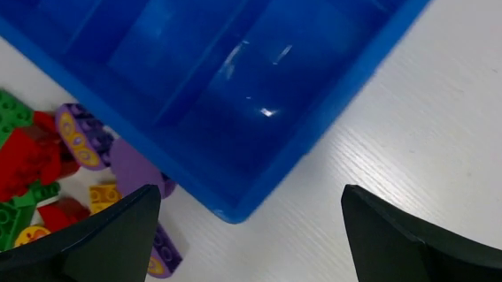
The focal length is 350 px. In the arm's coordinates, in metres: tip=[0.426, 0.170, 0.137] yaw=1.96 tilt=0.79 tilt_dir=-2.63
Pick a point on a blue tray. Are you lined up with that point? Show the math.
Blue tray: at (219, 43)
Spot straight below the gripper: (263, 169)
Gap right in the image ≈ -0.035 m
Gap up in the image ≈ 0.085 m
Image right, in the arm's axes = (cos(yaw), sin(yaw)) = (cos(1.96), sin(1.96)) = (-0.379, 0.925)
Image up, in the arm's axes = (-sin(yaw), cos(yaw)) = (-0.925, -0.379)
Move = gap right × image right + gap up × image up = -0.035 × (-0.379, 0.925) + 0.085 × (-0.925, -0.379) = (-0.065, -0.065) m
Goal = tip + move = (0.426, 0.170) + (-0.065, -0.065) = (0.361, 0.105) m
Distance to move = √((-0.065)² + (-0.065)²) = 0.092 m
Lined up (within 0.02 m)? 0.092 ≥ 0.02, so no
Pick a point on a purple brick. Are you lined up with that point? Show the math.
Purple brick: at (87, 141)
Spot straight below the gripper: (263, 169)
Gap right in the image ≈ -0.150 m
Gap up in the image ≈ 0.014 m
Image right, in the arm's axes = (cos(yaw), sin(yaw)) = (cos(1.96), sin(1.96)) = (-0.379, 0.925)
Image up, in the arm's axes = (-sin(yaw), cos(yaw)) = (-0.925, -0.379)
Move = gap right × image right + gap up × image up = -0.150 × (-0.379, 0.925) + 0.014 × (-0.925, -0.379) = (0.044, -0.144) m
Goal = tip + move = (0.426, 0.170) + (0.044, -0.144) = (0.470, 0.026) m
Distance to move = √(0.044² + (-0.144)²) = 0.151 m
Lined up (within 0.02 m)? 0.151 ≥ 0.02, so no
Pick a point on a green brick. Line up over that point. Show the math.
Green brick: at (4, 222)
Spot straight below the gripper: (263, 169)
Gap right in the image ≈ -0.243 m
Gap up in the image ≈ -0.062 m
Image right, in the arm's axes = (cos(yaw), sin(yaw)) = (cos(1.96), sin(1.96)) = (-0.379, 0.925)
Image up, in the arm's axes = (-sin(yaw), cos(yaw)) = (-0.925, -0.379)
Move = gap right × image right + gap up × image up = -0.243 × (-0.379, 0.925) + (-0.062) × (-0.925, -0.379) = (0.149, -0.201) m
Goal = tip + move = (0.426, 0.170) + (0.149, -0.201) = (0.575, -0.031) m
Distance to move = √(0.149² + (-0.201)²) = 0.250 m
Lined up before moving (within 0.02 m)? 0.250 ≥ 0.02, so no
